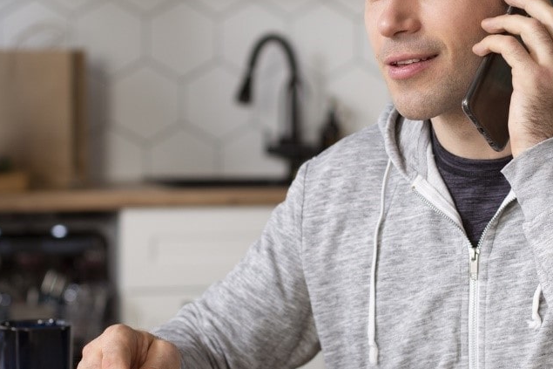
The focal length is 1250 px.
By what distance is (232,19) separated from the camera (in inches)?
149

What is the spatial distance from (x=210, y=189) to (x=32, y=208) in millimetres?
466

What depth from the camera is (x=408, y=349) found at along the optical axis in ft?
4.73

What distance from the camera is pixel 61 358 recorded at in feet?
4.62

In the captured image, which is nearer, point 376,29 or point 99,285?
point 376,29

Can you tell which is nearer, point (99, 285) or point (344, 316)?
point (344, 316)

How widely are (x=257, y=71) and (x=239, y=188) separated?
0.54 m

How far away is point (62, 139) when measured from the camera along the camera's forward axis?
3.48 metres

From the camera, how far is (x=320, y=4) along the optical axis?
3821 millimetres

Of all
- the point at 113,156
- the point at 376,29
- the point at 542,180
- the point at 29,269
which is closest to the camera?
the point at 542,180

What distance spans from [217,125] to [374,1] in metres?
2.36

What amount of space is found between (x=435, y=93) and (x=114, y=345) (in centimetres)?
46

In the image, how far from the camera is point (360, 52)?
385cm

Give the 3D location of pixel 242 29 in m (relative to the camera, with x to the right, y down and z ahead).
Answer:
(-0.10, -0.47, 3.80)

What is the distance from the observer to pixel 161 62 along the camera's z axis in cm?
376

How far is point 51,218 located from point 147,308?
40 centimetres

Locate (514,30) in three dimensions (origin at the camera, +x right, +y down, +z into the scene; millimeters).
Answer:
(243, -158, 1268)

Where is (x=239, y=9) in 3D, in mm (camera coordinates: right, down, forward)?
(-113, -529, 3787)

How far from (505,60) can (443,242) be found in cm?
24

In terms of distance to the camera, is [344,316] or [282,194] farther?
[282,194]

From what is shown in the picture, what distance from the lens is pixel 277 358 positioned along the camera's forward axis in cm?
156

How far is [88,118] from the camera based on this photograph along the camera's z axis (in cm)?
375

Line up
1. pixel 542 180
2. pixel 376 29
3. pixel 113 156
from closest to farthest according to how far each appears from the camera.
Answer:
pixel 542 180 → pixel 376 29 → pixel 113 156
